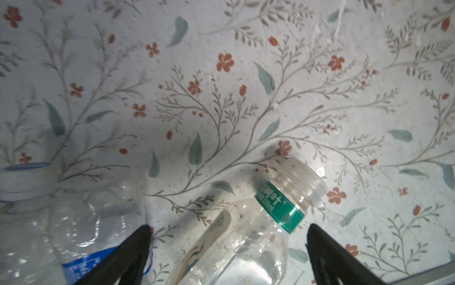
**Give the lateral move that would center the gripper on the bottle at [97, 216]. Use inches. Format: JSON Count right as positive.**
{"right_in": -4.0}

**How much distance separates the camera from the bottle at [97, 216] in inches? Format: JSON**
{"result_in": 4.9}

